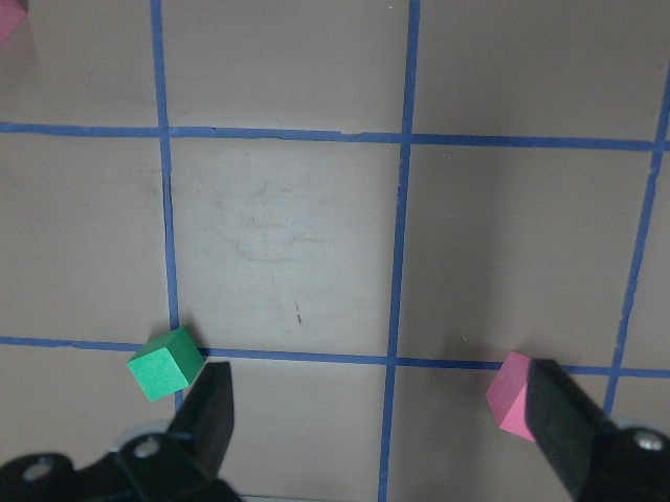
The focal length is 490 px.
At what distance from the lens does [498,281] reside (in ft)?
1.656

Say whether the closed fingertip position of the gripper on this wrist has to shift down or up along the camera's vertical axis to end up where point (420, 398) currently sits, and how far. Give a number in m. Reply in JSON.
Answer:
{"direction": "down", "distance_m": 0.128}

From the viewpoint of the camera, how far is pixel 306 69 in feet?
1.506

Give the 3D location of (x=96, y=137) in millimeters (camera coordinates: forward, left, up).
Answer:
(485, 245, 111)

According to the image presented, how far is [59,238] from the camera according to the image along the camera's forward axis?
516 mm

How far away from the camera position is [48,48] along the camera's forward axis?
465mm

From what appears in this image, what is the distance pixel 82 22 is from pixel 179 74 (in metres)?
0.101

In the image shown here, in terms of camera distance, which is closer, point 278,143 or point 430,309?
point 278,143

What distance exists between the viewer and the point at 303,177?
486 mm

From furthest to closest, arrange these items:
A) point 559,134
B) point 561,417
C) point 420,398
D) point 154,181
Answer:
point 420,398
point 154,181
point 559,134
point 561,417

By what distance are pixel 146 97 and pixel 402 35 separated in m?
0.251

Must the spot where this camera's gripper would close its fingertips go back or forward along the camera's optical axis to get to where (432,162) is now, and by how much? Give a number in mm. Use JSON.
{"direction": "forward", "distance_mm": 317}

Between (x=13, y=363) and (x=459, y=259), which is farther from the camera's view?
(x=13, y=363)

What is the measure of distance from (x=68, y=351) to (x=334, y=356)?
0.986 ft

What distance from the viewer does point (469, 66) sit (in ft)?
1.480

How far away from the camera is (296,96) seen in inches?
18.34

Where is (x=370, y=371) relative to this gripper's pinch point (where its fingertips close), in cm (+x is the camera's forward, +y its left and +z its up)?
(38.0, -1.8, -9.6)

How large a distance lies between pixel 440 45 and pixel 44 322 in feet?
1.666

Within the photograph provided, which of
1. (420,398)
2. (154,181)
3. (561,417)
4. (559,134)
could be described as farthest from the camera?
(420,398)

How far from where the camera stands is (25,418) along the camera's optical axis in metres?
0.578

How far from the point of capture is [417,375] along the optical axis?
53.8 centimetres

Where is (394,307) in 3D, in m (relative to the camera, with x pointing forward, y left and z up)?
(0.518, -0.054, -0.062)

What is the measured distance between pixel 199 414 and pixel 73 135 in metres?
0.465

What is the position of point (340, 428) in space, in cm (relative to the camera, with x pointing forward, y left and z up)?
(56.0, 0.3, -20.5)

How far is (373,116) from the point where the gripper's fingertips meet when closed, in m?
0.350

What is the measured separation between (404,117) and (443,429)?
1.133 ft
